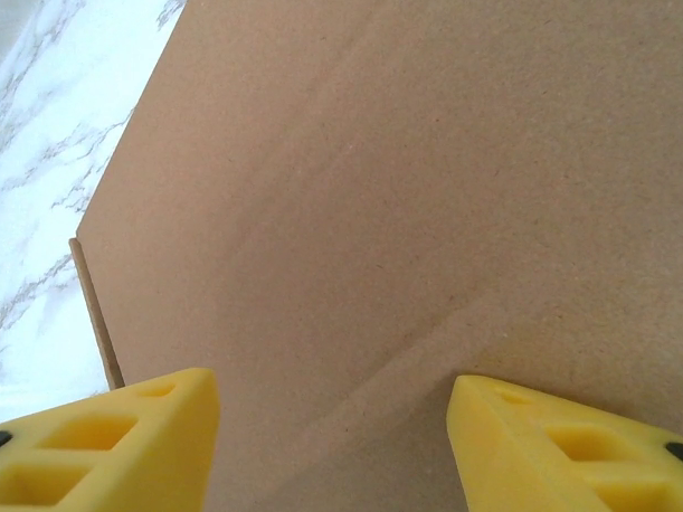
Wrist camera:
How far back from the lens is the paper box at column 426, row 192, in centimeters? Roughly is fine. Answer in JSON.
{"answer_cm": 10}
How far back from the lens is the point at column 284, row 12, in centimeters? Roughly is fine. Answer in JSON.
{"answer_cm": 13}
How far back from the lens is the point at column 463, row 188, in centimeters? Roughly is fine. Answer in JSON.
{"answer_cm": 9}
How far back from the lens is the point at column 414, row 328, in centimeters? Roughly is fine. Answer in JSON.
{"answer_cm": 10}
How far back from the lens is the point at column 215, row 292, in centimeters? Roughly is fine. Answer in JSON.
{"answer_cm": 15}
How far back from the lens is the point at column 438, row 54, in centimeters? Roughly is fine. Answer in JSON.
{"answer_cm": 10}
